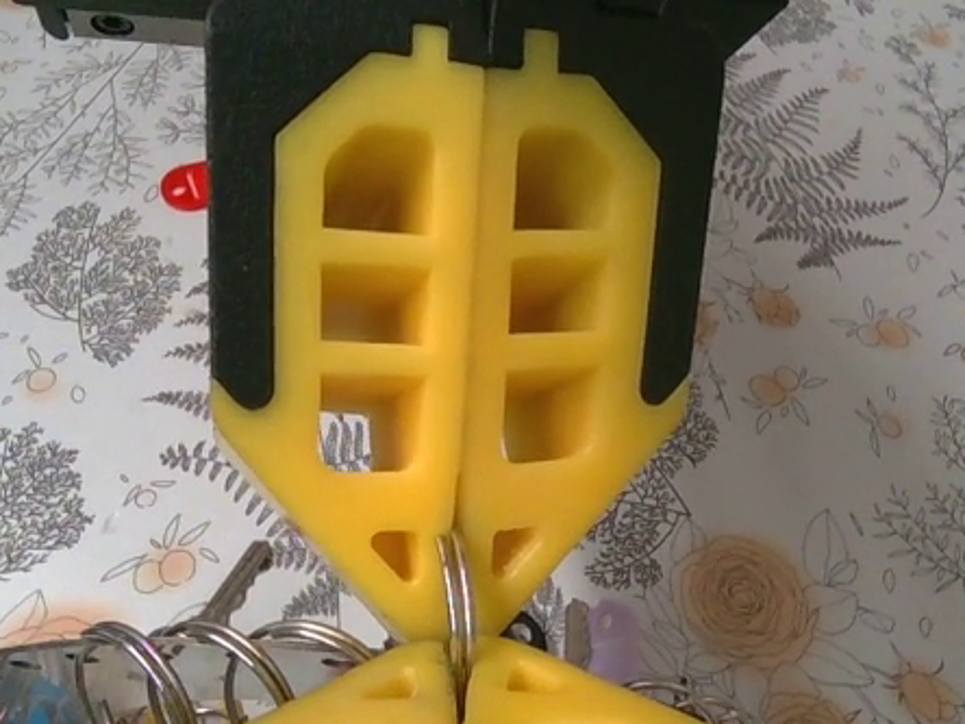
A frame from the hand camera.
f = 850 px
The direction from the red-tagged key at column 185, row 185 to the silver key at column 253, row 566 in the image: down or up?
Answer: down
From the camera's view, does the silver key at column 253, row 566 sit left or right of the gripper?
Answer: left
Based on this photo, does the end effector appear right of the red-tagged key at column 185, row 185?
Answer: yep
After a forward step of 5 inches, would the gripper's fingertips sit beyond the red-tagged key at column 185, row 185?
Answer: nope
Does pushing the gripper 9 inches ahead make its fingertips undershoot the silver key at column 253, row 566?
Answer: nope
